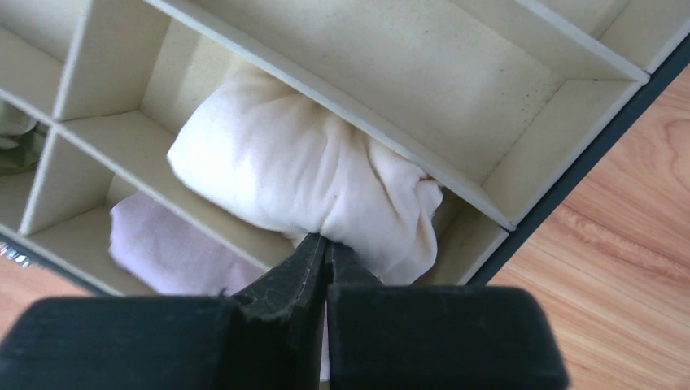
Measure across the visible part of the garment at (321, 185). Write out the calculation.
Actual size ≈ 10.2 cm
Endpoints: (195, 111), (435, 252)
Apparent size = √((435 − 195)² + (252 − 111)²) = 278 px
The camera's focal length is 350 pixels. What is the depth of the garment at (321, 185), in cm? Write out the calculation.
Distance = focal length × actual size / apparent size = 350 × 10.2 / 278 = 12.8 cm
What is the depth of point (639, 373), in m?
0.18
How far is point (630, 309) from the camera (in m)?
0.17
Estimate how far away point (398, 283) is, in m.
0.13
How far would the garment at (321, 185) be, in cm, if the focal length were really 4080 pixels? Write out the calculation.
Distance = focal length × actual size / apparent size = 4080 × 10.2 / 278 = 149.7 cm
